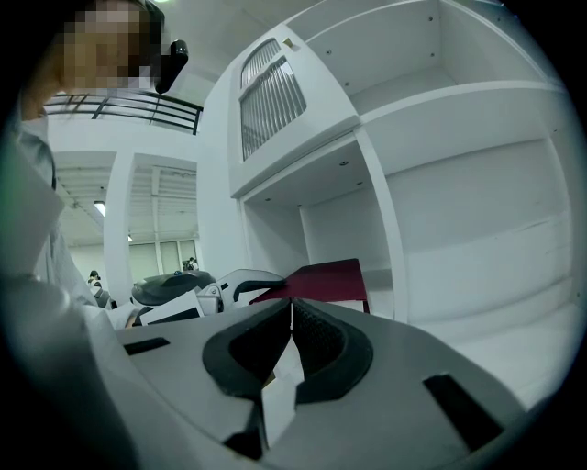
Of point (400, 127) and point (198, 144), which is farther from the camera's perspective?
point (198, 144)

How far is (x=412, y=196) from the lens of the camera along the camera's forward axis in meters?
0.28

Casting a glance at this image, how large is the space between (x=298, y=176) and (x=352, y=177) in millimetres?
122

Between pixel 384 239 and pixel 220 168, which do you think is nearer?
pixel 384 239

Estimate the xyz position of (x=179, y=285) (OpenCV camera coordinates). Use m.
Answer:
(-0.587, 0.274, 0.572)

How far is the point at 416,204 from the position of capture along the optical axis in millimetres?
279

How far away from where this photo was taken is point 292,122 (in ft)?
0.62

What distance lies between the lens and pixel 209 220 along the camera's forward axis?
1.13m

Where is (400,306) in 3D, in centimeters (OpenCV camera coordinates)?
(12.7, 8.7, 12.9)

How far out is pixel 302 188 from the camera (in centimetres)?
29.2

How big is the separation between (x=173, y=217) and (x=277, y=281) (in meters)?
4.24

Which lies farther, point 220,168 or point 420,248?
point 220,168

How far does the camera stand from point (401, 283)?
12.9cm

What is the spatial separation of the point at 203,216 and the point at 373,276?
58.47 inches

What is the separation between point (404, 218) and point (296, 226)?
311mm

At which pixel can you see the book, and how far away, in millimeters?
(321, 280), 224 millimeters

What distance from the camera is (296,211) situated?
0.46 metres

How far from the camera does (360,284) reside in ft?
0.54
